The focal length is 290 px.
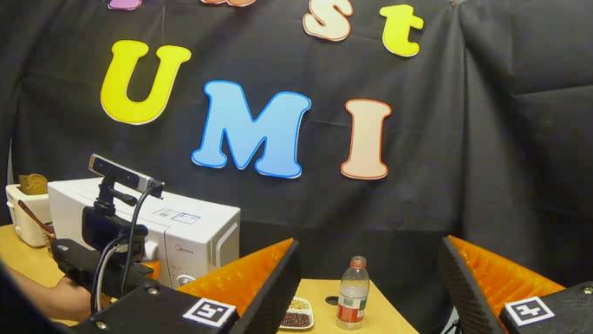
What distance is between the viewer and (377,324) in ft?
1.769

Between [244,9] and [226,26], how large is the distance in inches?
4.00

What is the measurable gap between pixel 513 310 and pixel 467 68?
42.02 inches

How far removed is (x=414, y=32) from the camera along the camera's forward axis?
3.038 feet

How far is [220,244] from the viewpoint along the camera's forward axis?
508 millimetres

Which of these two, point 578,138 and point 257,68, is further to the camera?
point 257,68

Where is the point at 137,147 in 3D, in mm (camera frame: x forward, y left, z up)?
(821, 536, 46)

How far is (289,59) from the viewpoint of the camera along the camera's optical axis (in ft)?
2.898

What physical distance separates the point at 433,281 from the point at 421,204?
349mm

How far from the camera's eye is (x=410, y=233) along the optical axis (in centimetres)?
86.4

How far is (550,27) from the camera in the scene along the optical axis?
17.76 inches

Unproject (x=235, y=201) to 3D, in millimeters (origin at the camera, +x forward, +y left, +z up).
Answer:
(863, 195, -125)

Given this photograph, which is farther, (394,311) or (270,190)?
(270,190)

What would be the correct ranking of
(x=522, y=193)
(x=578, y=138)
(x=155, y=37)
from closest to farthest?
(x=578, y=138), (x=522, y=193), (x=155, y=37)

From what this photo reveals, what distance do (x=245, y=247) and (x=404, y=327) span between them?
53.5cm

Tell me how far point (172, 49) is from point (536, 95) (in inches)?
46.38

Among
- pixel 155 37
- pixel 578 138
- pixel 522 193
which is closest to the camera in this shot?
pixel 578 138

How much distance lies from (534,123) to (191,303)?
855mm

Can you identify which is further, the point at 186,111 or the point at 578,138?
the point at 186,111

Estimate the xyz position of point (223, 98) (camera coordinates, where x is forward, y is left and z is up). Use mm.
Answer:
(857, 245, 237)

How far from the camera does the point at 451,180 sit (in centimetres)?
84.7

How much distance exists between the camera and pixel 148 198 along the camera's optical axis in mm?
618

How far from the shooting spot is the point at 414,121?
89.5 centimetres
